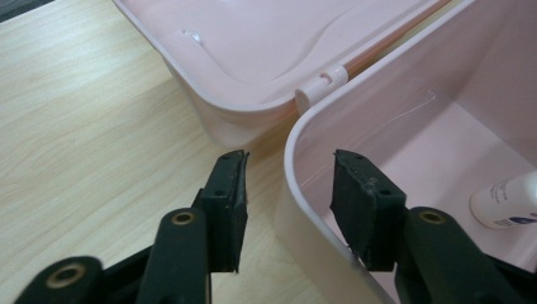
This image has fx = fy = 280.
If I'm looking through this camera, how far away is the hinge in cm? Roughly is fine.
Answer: Looks like 10cm.
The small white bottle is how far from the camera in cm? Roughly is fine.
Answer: Approximately 18cm.
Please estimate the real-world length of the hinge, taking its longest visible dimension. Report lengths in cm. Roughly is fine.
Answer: around 2cm
